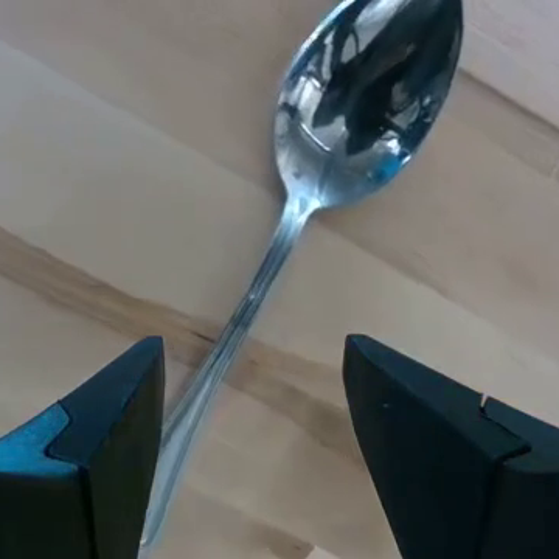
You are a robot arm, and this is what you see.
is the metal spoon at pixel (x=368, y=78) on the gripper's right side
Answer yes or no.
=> Yes.
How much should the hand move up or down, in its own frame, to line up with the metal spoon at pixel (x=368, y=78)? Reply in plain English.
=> For the arm to point straight at the metal spoon at pixel (x=368, y=78), its up/down shift in the tool frame is 5.8 centimeters up.
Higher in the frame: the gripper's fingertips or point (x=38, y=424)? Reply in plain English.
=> In the frame, the gripper's fingertips appear higher than point (x=38, y=424).
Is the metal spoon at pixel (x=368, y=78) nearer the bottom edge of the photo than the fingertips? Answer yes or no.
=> No.
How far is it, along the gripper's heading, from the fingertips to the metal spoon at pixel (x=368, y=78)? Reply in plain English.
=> Along the tool axis, the metal spoon at pixel (x=368, y=78) sits beyond the tool tip by 3.4 centimeters.
